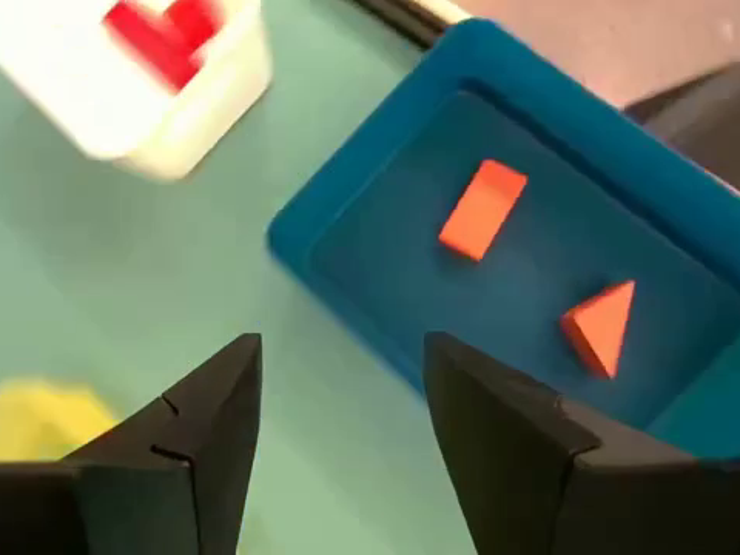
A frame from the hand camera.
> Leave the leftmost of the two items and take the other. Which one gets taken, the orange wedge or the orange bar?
The orange wedge
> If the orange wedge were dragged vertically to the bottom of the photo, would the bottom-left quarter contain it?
No
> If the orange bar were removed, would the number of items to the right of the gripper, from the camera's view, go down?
Yes
